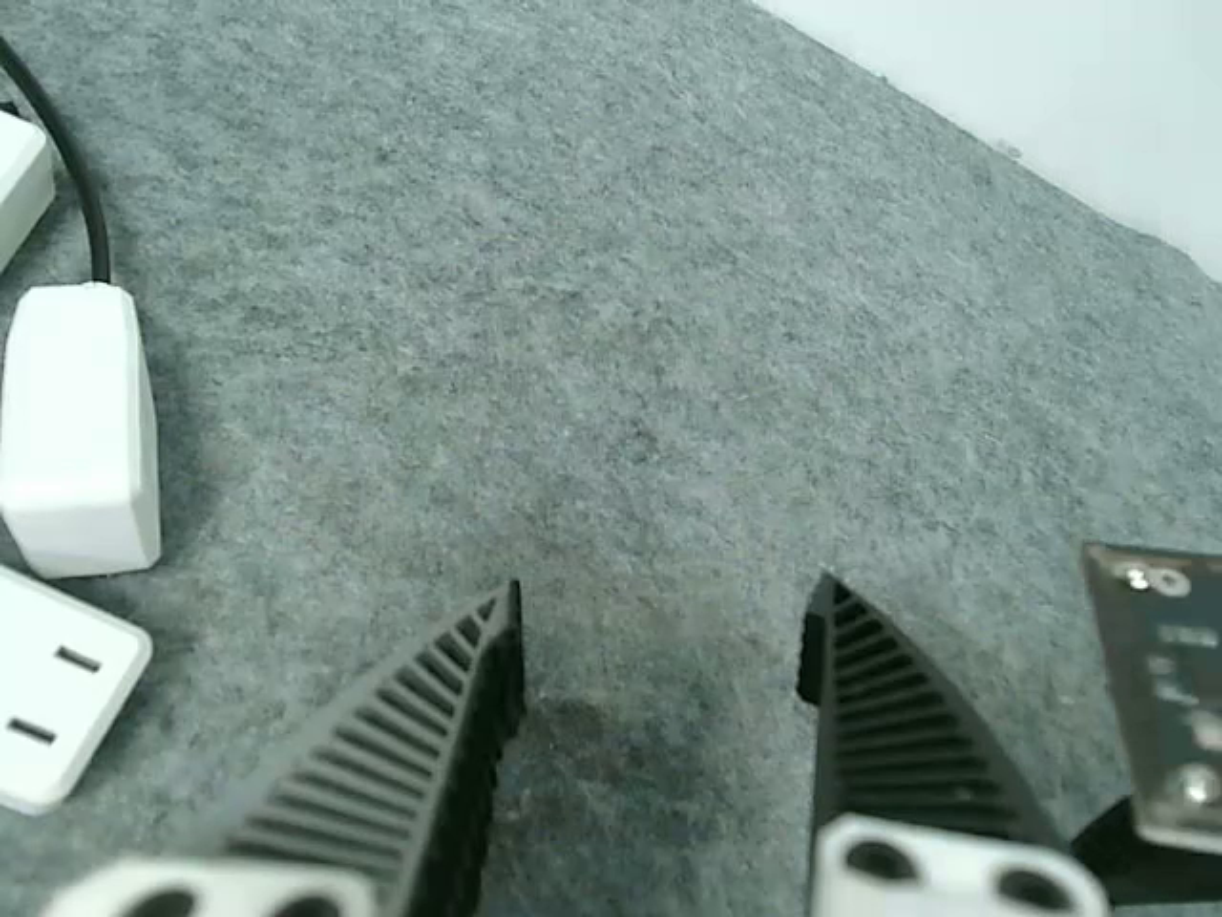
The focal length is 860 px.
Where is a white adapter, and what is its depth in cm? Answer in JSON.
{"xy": [79, 421], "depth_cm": 14.7}
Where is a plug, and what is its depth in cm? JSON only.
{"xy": [27, 176], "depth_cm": 17.8}
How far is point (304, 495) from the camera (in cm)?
19.0
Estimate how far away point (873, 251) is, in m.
0.340
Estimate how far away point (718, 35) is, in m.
0.369
